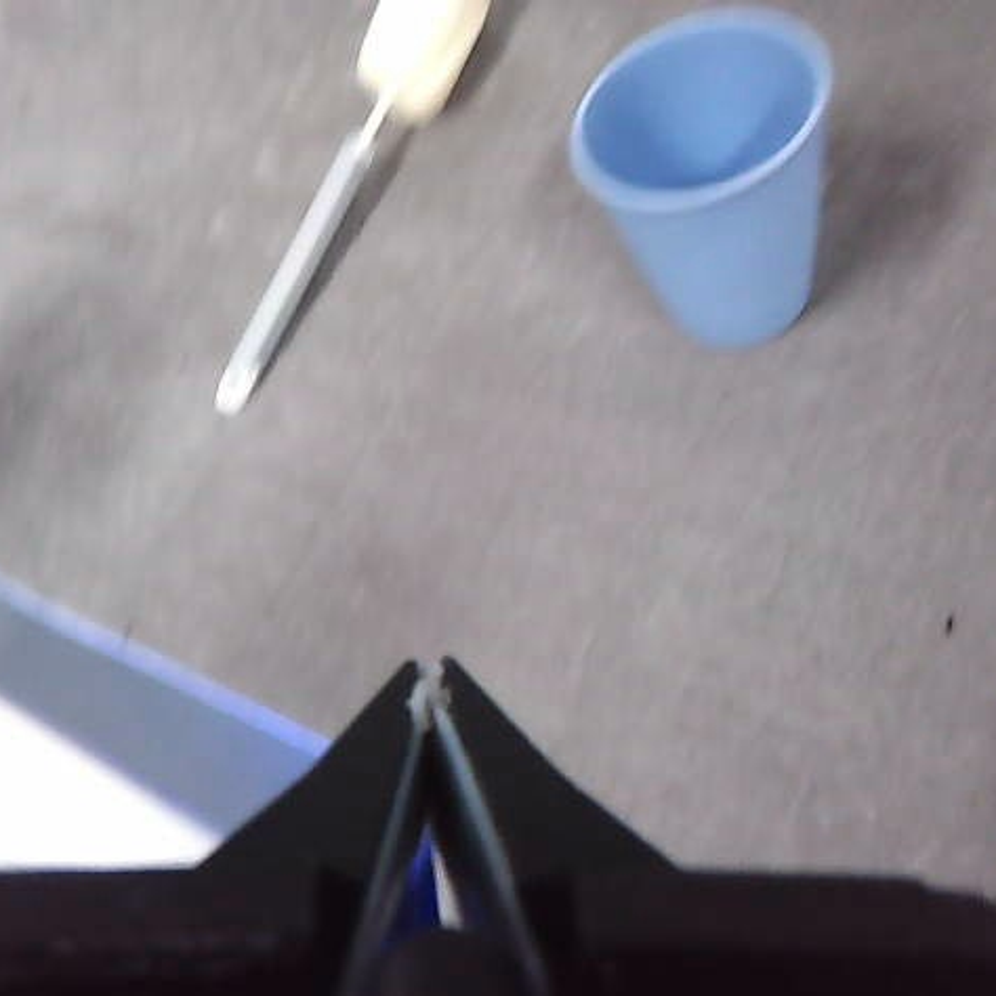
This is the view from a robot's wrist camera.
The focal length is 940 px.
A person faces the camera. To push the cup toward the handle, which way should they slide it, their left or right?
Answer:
right
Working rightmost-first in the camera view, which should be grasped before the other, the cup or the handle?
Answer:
the cup
